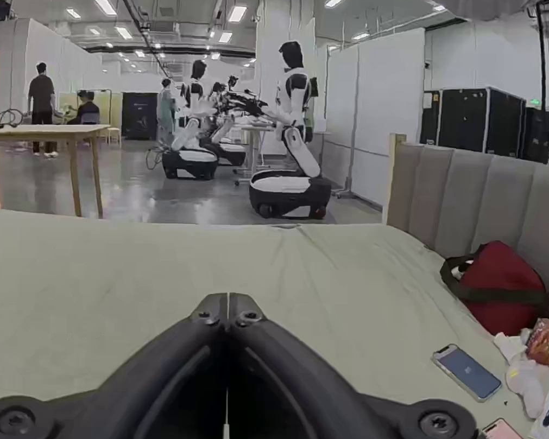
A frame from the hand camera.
Measured from the camera, the point at 45,195 is 2.7m away.
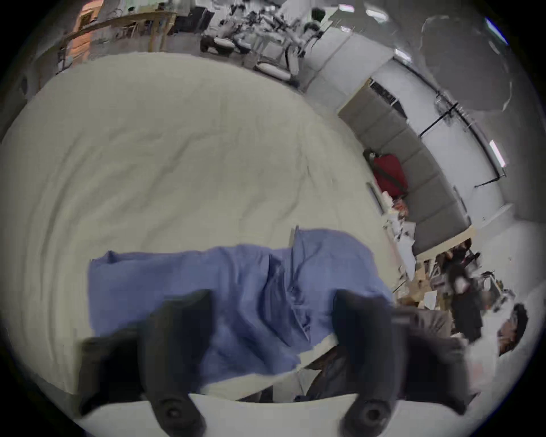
Measured from the camera, the point at 347,93 is 1.9m away.
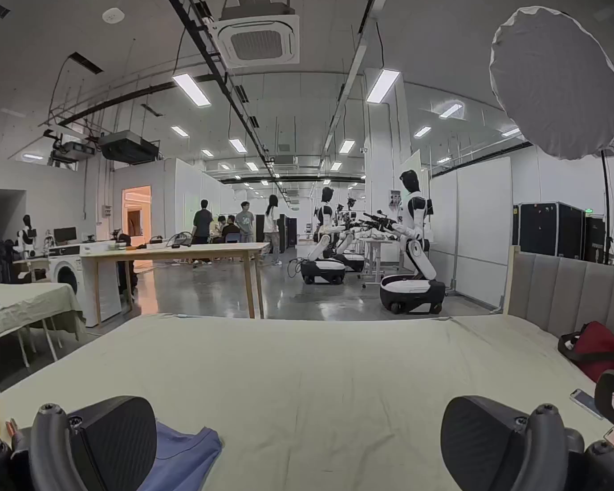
Measured from the camera, the point at 383,196 is 5.9m away.
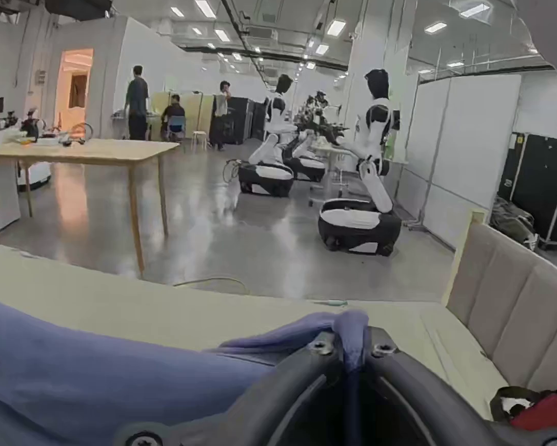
Measured from the camera, the point at 270,107 is 3.4m away.
